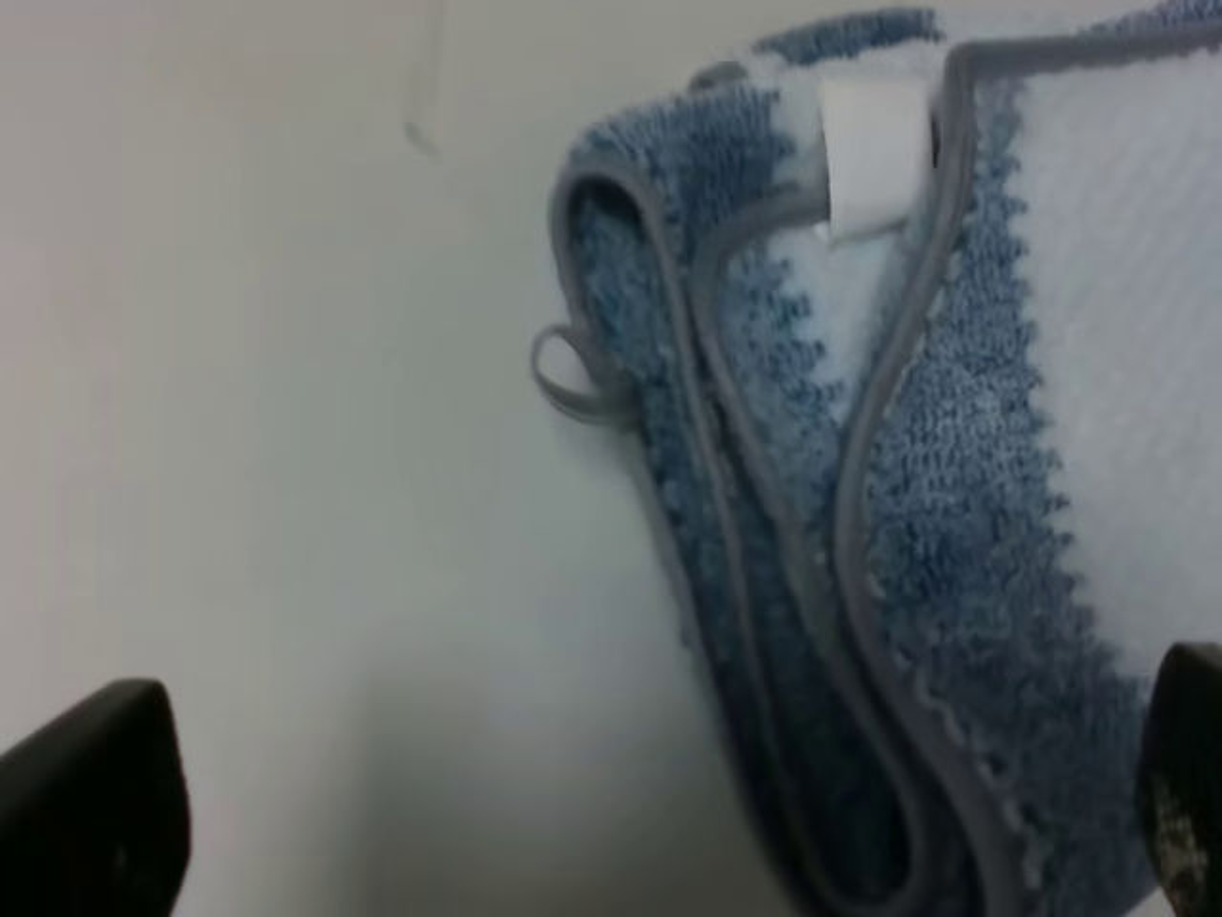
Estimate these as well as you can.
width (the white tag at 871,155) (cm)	2.0
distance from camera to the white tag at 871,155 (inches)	9.1
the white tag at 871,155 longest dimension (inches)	1.2
